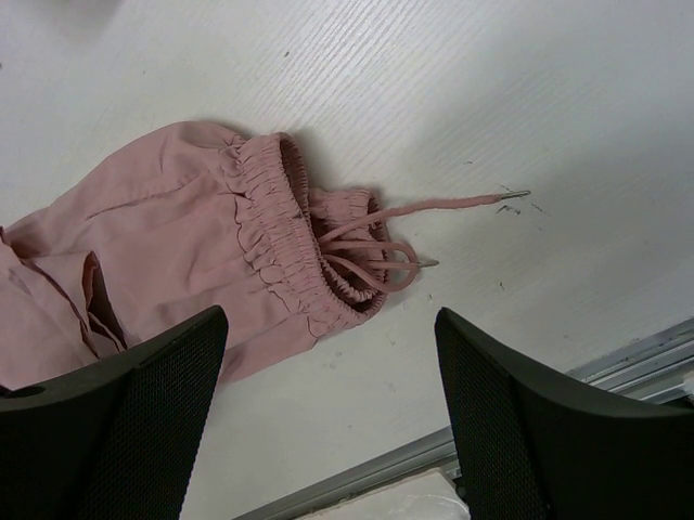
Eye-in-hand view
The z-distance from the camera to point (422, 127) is 27.1 cm.
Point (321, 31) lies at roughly 26.6 cm from the camera.
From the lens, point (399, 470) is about 40.6 cm away.
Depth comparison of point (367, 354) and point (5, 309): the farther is point (5, 309).
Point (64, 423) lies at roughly 6.5 cm from the camera.
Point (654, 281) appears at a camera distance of 26.5 cm.
